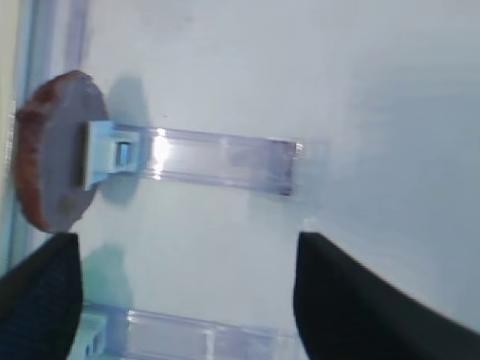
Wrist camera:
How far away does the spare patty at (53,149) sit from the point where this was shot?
23.2 centimetres
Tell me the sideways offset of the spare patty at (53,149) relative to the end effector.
left 6.6 centimetres
